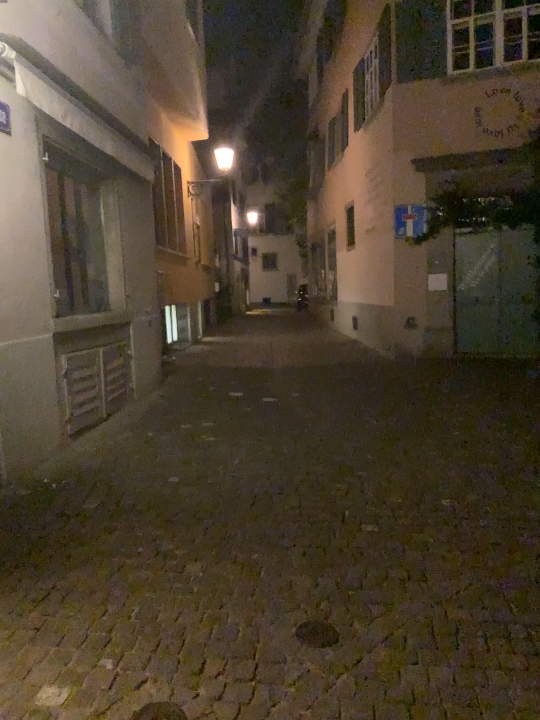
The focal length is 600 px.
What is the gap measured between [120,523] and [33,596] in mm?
853

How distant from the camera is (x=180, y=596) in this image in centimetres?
279

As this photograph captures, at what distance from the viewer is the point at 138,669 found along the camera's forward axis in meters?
2.27

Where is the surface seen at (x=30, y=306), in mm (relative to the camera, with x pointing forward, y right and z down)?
(4625, -1827, -350)

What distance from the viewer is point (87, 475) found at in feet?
14.5

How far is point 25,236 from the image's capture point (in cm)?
459

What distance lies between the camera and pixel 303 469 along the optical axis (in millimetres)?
4617

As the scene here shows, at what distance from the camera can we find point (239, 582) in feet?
9.59

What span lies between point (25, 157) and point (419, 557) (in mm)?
3986

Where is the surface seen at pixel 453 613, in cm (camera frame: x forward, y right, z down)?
(269, 82, 117)

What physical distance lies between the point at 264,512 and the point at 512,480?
6.05 ft

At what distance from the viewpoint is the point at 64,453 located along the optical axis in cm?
496

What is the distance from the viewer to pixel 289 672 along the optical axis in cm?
229

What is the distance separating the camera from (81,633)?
2.48 meters

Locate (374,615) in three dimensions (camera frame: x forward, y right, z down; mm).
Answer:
(2666, 466, 1168)

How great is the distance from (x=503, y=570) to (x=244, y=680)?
1.54 meters

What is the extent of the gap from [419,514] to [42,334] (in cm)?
308
